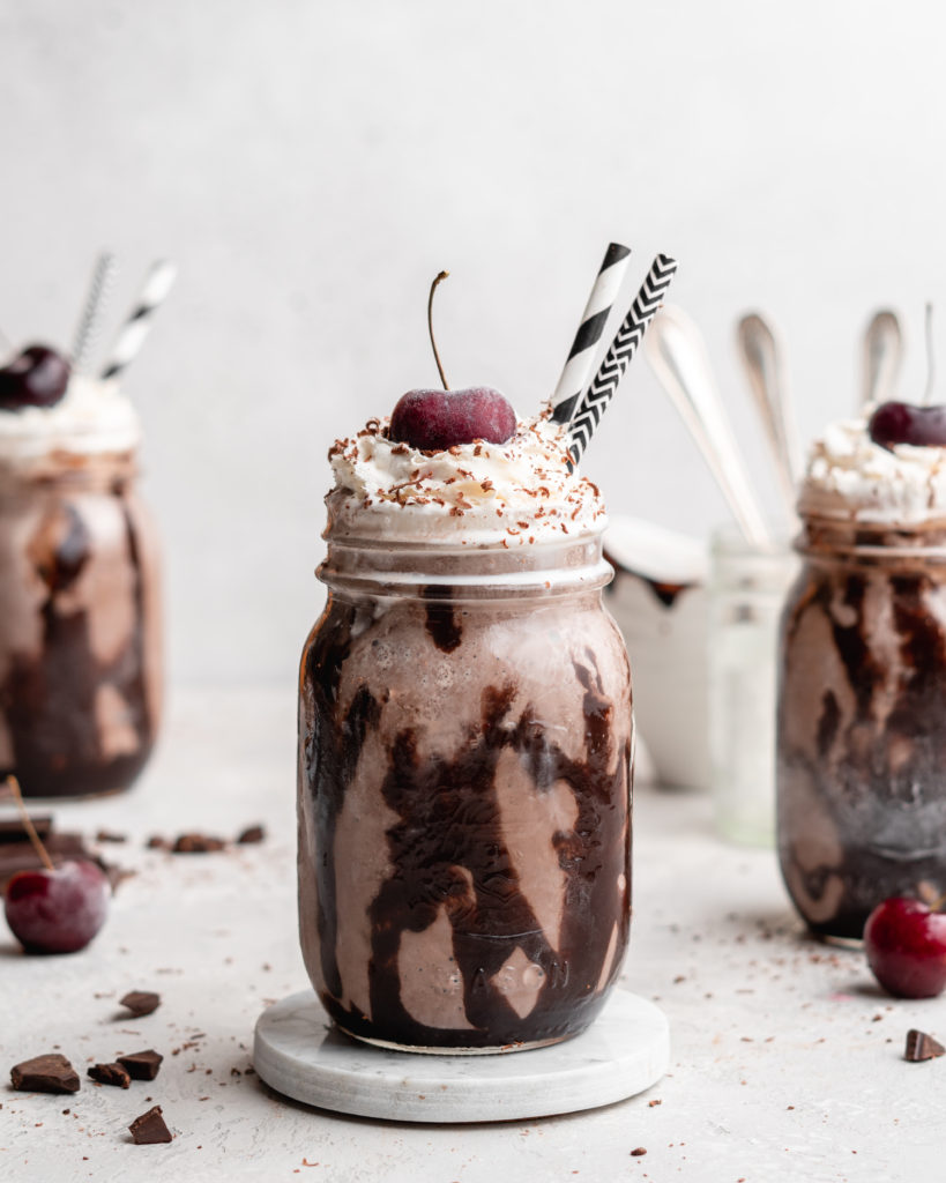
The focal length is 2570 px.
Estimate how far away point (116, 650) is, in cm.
92.5
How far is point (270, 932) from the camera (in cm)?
76.9
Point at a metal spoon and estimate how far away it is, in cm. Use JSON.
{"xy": [702, 410], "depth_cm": 85.1}
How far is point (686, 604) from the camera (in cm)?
93.6
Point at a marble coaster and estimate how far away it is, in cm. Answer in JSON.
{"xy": [459, 1079], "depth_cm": 60.7}
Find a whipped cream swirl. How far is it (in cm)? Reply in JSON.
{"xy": [462, 490], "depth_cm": 60.8}
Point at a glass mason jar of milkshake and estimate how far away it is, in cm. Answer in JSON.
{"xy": [463, 746], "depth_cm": 60.6}
